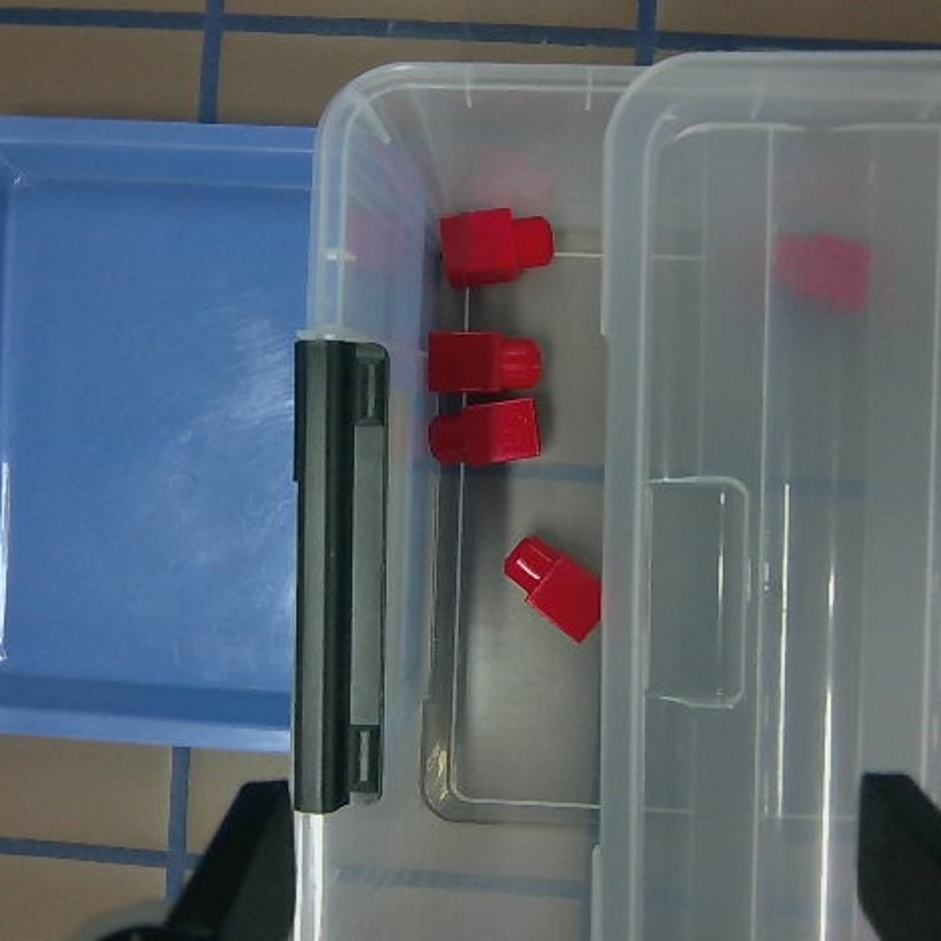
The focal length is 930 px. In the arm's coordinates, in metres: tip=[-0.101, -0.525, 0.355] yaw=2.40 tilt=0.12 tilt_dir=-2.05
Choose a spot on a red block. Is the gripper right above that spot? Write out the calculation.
Red block: pixel (561, 589)
Spot straight below the gripper: (547, 576)
Offset right in the picture: about 0.007 m
Offset up in the picture: about -0.007 m
Picture right, in the arm's axes = (cos(yaw), sin(yaw)) = (cos(2.40), sin(2.40)) = (-0.737, 0.675)
Picture up, in the arm's axes = (-sin(yaw), cos(yaw)) = (-0.675, -0.737)
Move = offset right * picture right + offset up * picture up = 0.007 * (-0.737, 0.675) + (-0.007) * (-0.675, -0.737) = (0.000, 0.010) m
Goal = tip + move = (-0.101, -0.525) + (0.000, 0.010) = (-0.101, -0.515) m
Length of the move = sqrt(0.000^2 + 0.010^2) = 0.010 m
Lined up (within 0.02 m)? 0.010 < 0.02, so yes
